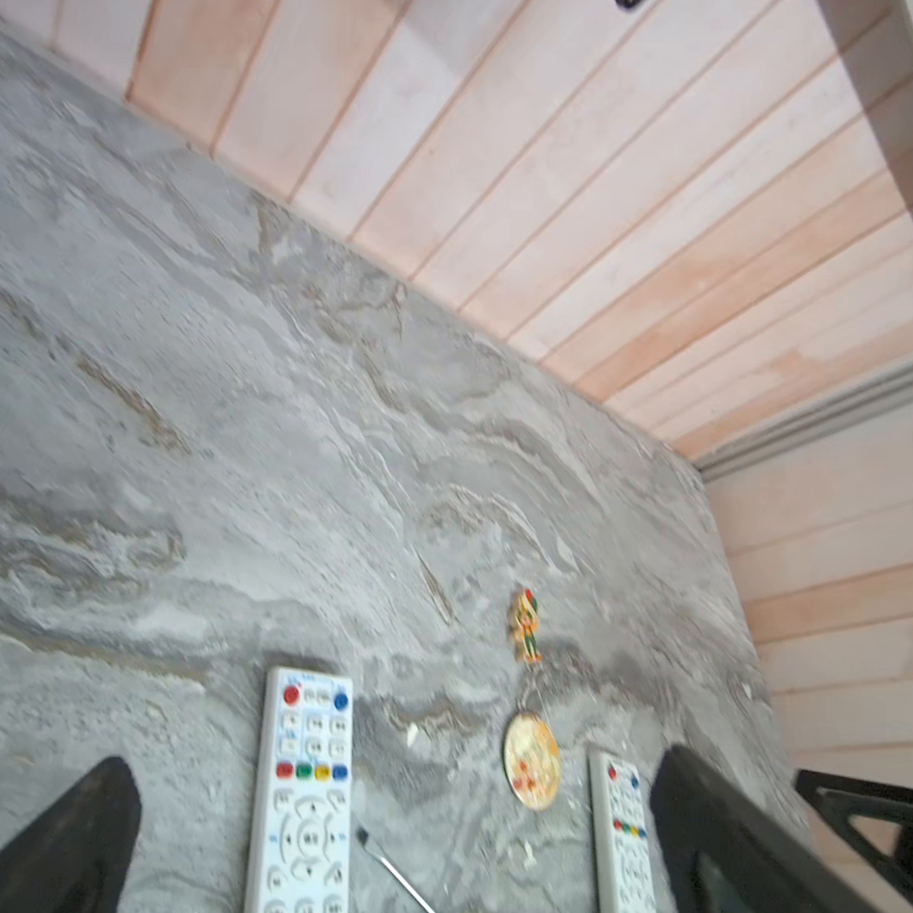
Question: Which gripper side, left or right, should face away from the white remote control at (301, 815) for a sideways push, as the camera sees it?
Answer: Right

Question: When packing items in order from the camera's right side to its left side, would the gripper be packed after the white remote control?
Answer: No

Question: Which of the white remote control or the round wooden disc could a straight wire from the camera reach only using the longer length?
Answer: The round wooden disc

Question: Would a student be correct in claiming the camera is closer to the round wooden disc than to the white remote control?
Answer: No

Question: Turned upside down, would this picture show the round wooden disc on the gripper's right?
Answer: No

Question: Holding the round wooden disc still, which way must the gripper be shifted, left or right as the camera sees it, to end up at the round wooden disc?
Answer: Right

